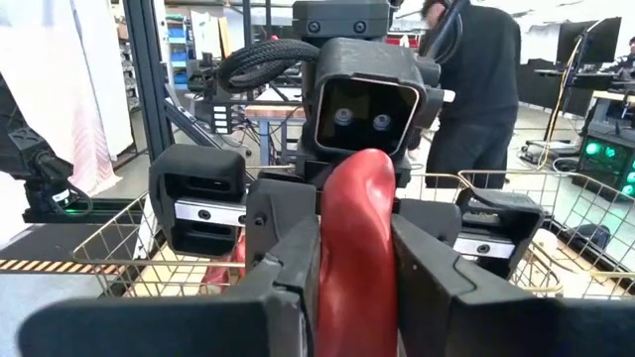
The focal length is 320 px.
range to point (118,159):
3.19 metres
measured depth of point (606,31):
2.71 metres
straight-line distance point (247,219) to point (88,124):
2.94 metres
range to point (88,124):
2.47 metres
point (247,219) depth value:
0.13 metres
d(point (606,31), point (603,37)):
0.05 metres
proximity winner point (214,198) vs point (59,139):
point (214,198)
